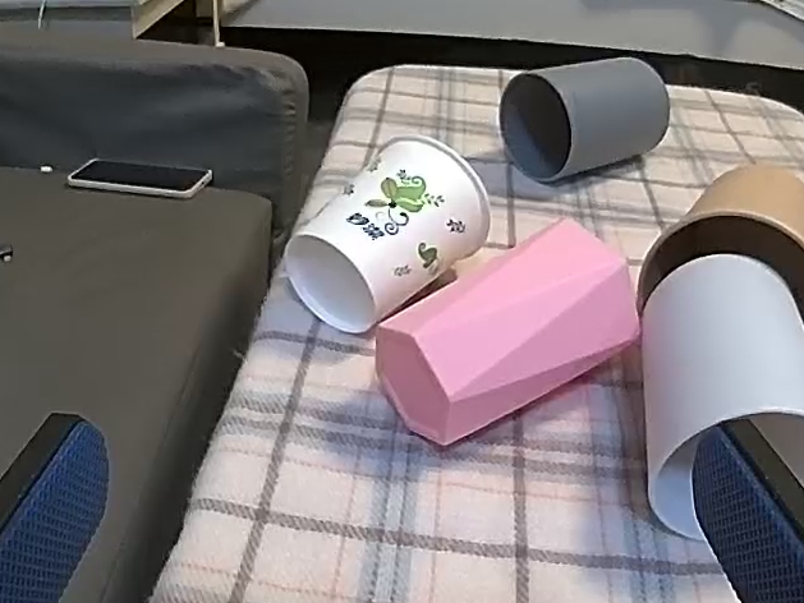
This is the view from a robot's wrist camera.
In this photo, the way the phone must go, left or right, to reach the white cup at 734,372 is right.
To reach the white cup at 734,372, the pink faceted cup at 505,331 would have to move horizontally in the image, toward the right.
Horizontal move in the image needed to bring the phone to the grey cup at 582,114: right.
